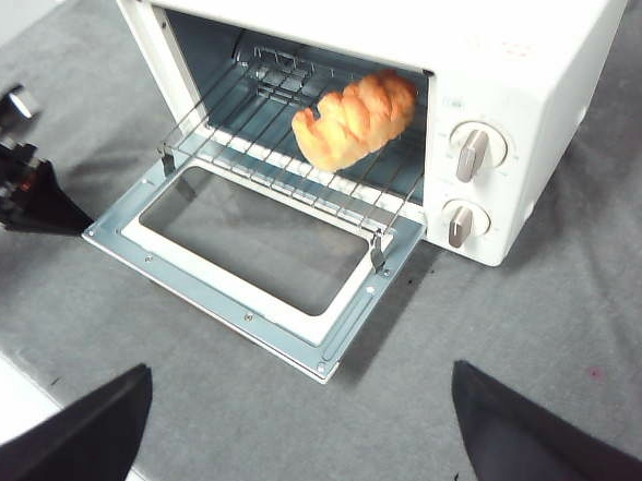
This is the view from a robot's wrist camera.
Which way is the oven seen at [533, 65] from the gripper, left or right? Answer in a sentence.
Compared with the jaws, the oven seen at [533, 65] is off to the right.
How much reach is still needed along the approach axis to get level with the oven seen at [533, 65]? No need to be exact. Answer in a sentence.
The forward distance from the fingertips along the gripper's axis to the oven seen at [533, 65] is 189 mm.
In the gripper frame, how far must I translate up or down so I'm aligned with the oven seen at [533, 65]? No need to be exact. Answer in a sentence.
The TCP, moving up or down in the tool frame to center on the oven seen at [533, 65], needs to go 73 mm up.
